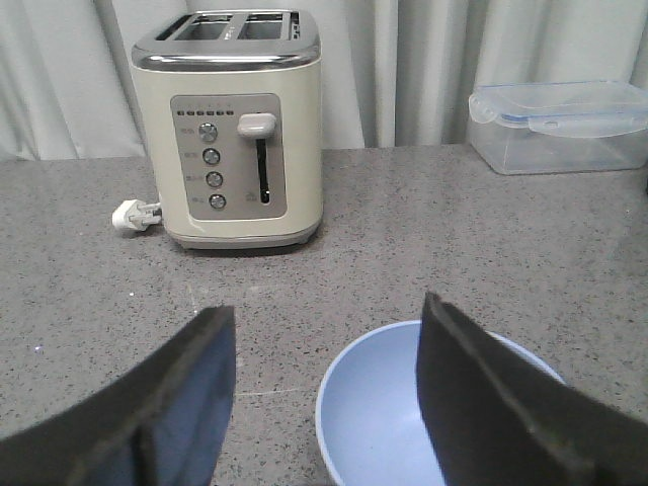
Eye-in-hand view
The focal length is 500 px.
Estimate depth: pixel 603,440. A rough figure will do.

Approx. 0.06 m

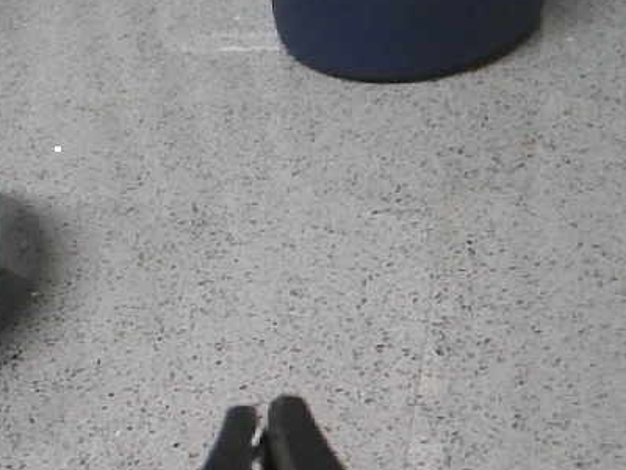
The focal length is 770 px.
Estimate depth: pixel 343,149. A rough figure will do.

Approx. 0.39 m

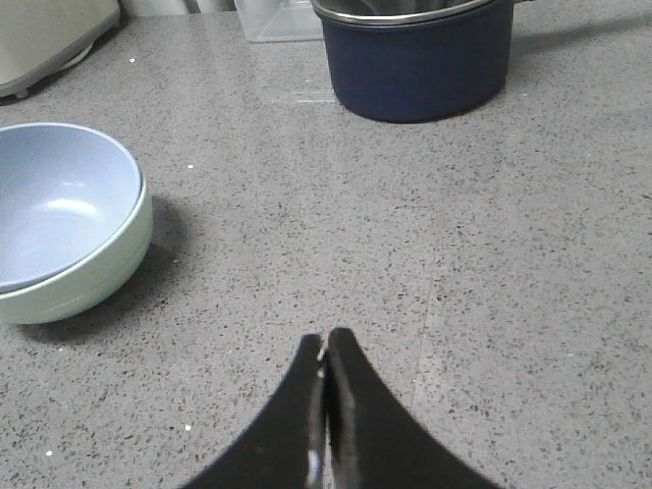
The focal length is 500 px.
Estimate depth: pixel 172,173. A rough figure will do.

Approx. 0.42 m

